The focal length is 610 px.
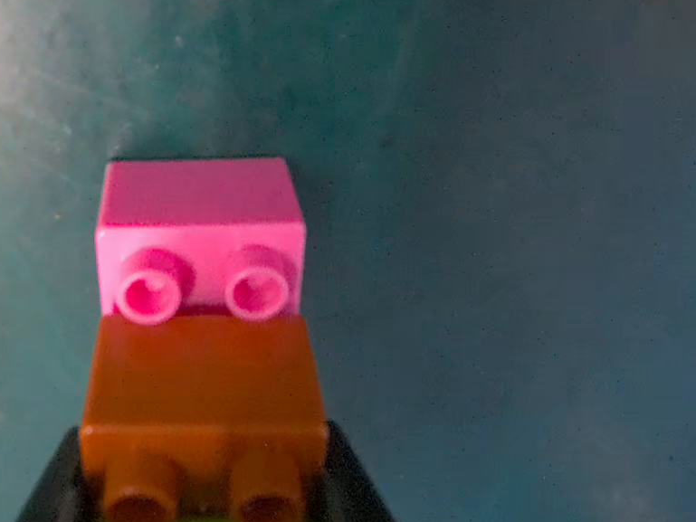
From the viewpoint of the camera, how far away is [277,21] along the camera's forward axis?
9.2cm

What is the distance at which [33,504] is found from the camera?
8.1 cm

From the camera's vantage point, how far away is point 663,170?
130mm

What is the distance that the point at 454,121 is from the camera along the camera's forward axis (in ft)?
0.367

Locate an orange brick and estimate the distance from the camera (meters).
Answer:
(202, 394), 0.082 meters

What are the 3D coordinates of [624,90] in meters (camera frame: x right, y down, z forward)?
(0.046, -0.028, 0.118)

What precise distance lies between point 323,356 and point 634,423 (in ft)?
0.259

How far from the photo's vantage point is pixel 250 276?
0.094 metres

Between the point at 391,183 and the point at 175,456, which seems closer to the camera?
the point at 175,456

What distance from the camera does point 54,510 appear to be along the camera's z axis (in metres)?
0.079

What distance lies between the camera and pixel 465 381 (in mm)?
151

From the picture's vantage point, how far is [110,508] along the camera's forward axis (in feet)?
0.252

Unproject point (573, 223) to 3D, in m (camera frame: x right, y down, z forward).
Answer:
(0.041, -0.008, 0.132)

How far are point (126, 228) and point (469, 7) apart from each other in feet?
0.207

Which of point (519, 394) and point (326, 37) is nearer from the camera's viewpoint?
point (326, 37)

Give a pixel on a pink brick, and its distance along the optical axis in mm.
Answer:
(199, 226), 87 mm

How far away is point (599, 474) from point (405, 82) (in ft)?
0.384

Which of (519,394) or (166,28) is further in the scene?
(519,394)

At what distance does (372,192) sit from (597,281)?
5.3cm
